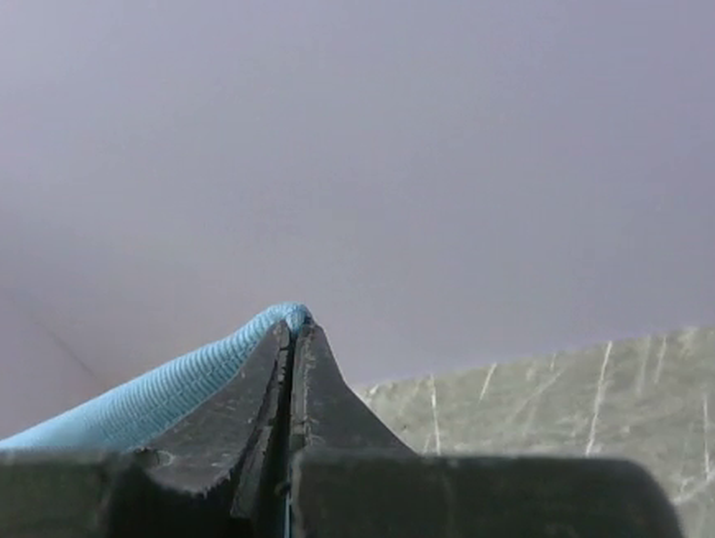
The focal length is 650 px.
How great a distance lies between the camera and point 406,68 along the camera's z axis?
2.084 feet

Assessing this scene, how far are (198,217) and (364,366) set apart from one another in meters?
0.324

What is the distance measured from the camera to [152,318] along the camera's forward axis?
0.971 metres

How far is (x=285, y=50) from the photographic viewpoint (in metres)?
0.644

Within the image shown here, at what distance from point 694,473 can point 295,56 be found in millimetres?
579

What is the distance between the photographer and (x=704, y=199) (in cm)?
67.9

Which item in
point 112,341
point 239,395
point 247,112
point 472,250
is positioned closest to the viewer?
point 239,395

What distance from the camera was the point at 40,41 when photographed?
68.2cm

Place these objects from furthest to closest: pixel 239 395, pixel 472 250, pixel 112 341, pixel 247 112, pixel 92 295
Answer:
1. pixel 112 341
2. pixel 92 295
3. pixel 472 250
4. pixel 247 112
5. pixel 239 395

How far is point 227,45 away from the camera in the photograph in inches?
25.55

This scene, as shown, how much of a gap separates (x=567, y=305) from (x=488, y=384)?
147mm

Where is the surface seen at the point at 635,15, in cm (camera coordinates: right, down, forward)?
(24.0, -22.0, 56.9)

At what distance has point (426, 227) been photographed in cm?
76.3

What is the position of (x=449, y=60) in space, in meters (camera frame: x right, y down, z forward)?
(0.087, -0.200, 0.622)

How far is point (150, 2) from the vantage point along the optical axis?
0.631 metres

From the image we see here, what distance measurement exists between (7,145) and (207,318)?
0.356 meters

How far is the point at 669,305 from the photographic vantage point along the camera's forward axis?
30.61 inches

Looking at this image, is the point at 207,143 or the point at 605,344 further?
the point at 605,344

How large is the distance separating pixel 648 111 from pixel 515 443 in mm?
399

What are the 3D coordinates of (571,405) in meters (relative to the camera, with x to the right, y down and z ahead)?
(0.253, 0.162, 0.785)

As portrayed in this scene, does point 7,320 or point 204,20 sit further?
point 7,320

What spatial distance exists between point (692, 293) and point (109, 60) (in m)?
0.706

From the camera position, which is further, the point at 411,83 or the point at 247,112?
the point at 247,112
